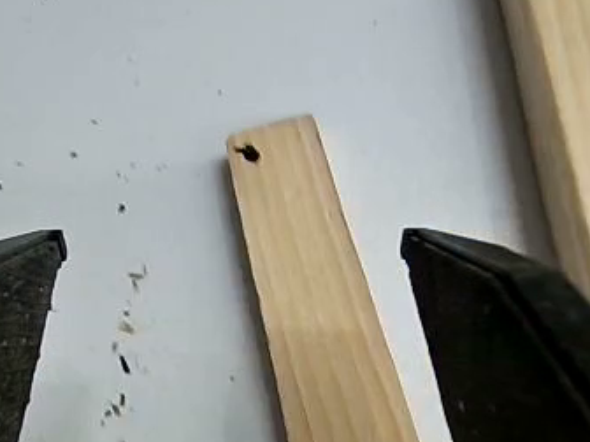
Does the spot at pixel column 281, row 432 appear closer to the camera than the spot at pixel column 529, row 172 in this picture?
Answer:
Yes
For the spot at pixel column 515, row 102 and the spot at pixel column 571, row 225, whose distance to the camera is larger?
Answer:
The spot at pixel column 515, row 102
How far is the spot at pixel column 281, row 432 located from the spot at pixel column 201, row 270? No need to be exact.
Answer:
45 mm
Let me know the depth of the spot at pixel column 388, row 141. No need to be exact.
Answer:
154 mm
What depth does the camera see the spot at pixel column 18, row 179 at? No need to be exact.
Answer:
159 mm
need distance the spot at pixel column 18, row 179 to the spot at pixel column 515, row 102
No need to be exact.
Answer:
148 mm
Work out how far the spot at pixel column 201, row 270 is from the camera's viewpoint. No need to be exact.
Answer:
143 mm
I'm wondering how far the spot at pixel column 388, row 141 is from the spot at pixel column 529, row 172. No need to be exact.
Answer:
36 mm
